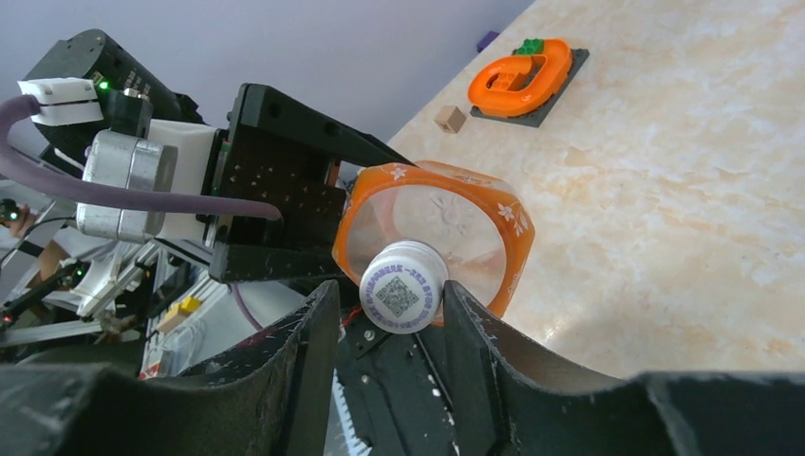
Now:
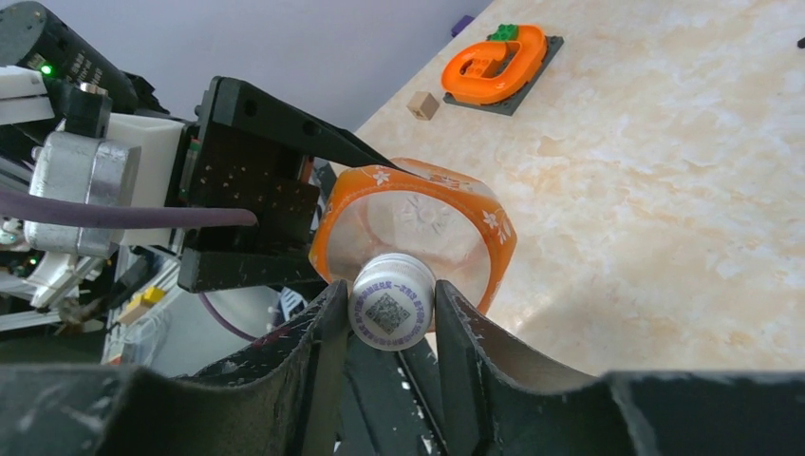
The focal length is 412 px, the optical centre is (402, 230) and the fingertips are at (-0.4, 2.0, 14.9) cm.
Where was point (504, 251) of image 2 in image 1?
[521, 243]
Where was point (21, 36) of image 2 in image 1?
[84, 58]
